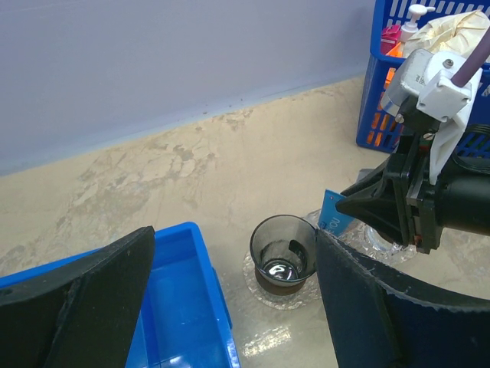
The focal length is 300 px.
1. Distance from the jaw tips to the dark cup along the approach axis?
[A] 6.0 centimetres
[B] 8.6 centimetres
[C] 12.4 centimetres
[C]
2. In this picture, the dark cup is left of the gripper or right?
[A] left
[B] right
[B]
